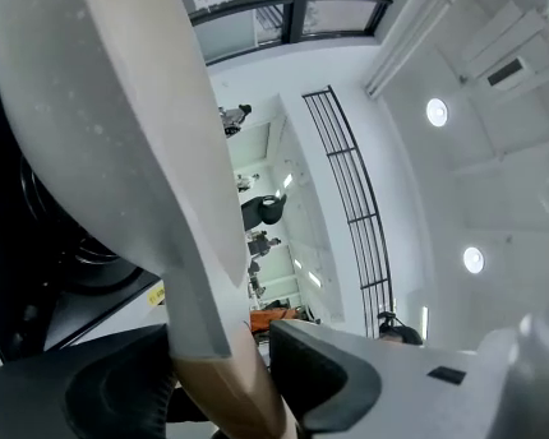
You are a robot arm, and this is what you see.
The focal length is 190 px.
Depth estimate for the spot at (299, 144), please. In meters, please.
3.95

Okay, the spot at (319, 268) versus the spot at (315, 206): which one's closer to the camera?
spot at (315, 206)

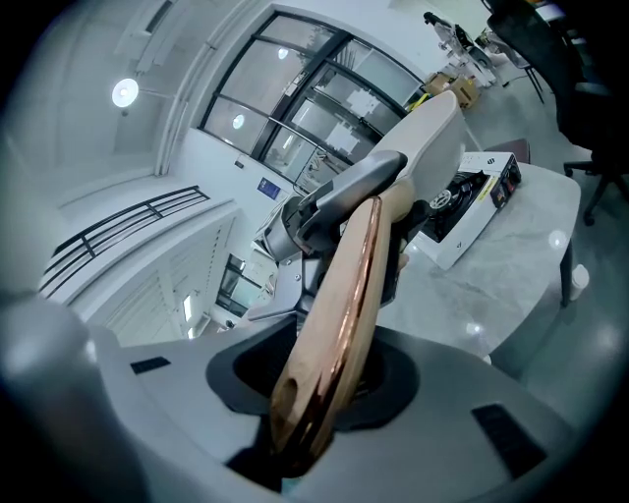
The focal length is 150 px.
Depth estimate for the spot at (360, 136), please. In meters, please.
2.34

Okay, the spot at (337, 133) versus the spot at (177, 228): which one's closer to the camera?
spot at (177, 228)

